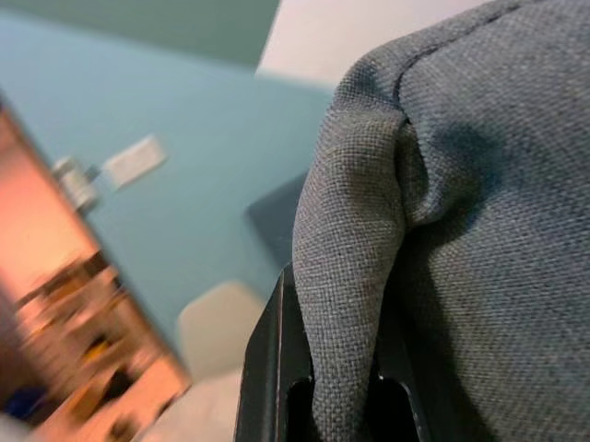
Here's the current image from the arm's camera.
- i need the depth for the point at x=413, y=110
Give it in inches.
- Roughly 2.9 inches.
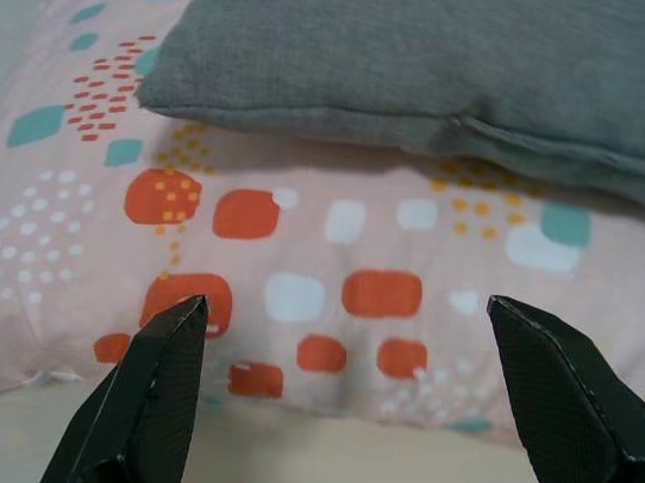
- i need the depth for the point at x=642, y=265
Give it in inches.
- Roughly 8.6 inches.
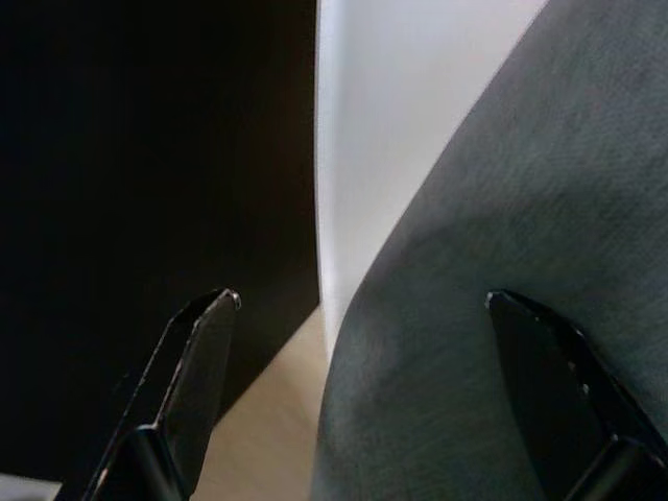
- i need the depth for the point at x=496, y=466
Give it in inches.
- Roughly 3.9 inches.
